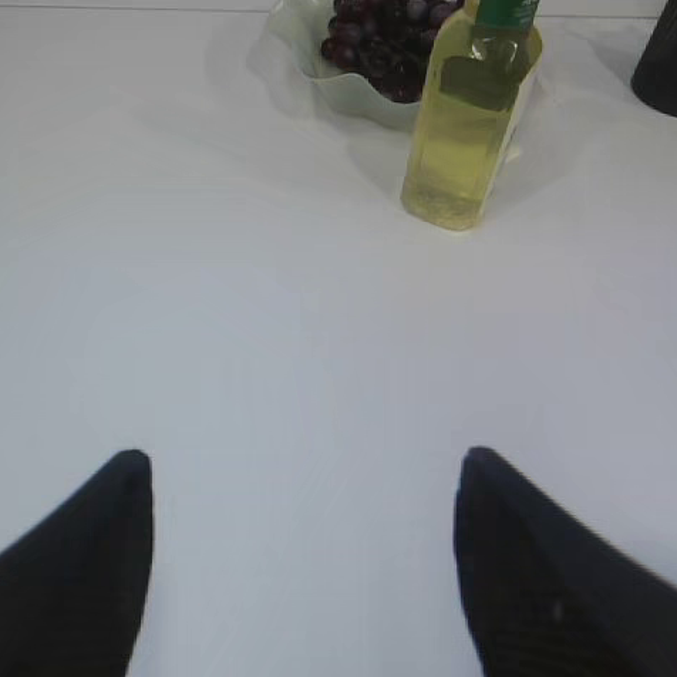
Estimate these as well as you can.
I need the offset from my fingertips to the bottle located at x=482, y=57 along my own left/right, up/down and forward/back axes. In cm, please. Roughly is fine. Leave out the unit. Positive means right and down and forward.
[11, -6, 33]
